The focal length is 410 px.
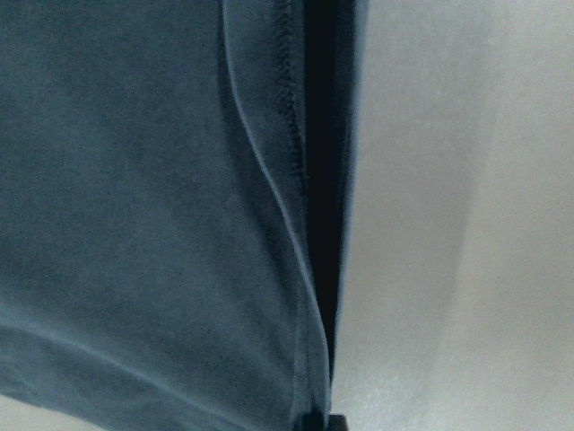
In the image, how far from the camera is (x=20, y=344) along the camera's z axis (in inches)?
7.45

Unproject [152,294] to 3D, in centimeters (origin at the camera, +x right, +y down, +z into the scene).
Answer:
(-5.8, 3.5, 17.7)

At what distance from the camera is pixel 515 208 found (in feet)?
0.54

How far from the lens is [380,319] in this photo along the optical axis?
175 millimetres

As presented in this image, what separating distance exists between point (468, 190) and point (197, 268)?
4.50 inches

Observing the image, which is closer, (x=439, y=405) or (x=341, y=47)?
(x=341, y=47)

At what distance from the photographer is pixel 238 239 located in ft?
0.56

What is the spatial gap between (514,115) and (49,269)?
199mm

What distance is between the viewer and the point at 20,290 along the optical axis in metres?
0.18

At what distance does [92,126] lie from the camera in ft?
0.55

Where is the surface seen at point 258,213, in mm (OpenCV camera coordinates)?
(-12, 0, 170)

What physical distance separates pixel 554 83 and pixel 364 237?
9.2 centimetres

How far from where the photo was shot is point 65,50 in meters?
0.16

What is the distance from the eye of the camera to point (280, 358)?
0.571 feet

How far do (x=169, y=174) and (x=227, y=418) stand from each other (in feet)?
0.36

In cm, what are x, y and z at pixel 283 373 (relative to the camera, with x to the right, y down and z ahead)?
(-0.2, 6.7, 17.5)

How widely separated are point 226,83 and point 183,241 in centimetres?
6.6

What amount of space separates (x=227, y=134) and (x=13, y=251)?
4.13 inches

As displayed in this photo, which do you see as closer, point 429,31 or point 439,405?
point 429,31

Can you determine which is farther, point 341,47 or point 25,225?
point 25,225

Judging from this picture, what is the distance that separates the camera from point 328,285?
0.17 metres
